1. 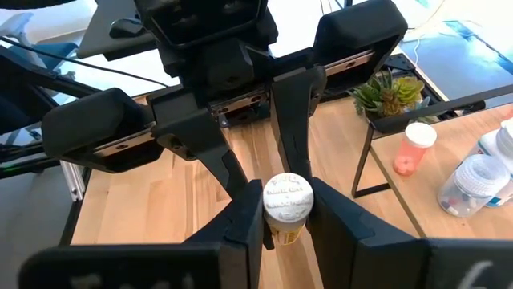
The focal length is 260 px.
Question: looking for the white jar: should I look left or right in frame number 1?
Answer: Right

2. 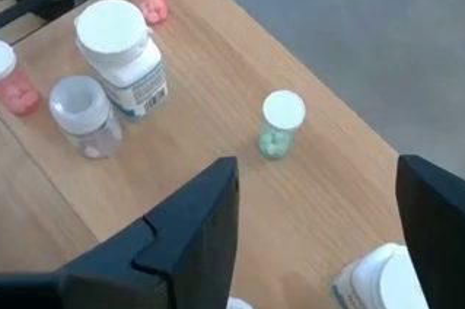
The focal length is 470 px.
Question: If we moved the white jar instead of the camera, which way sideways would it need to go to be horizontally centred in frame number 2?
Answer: Right

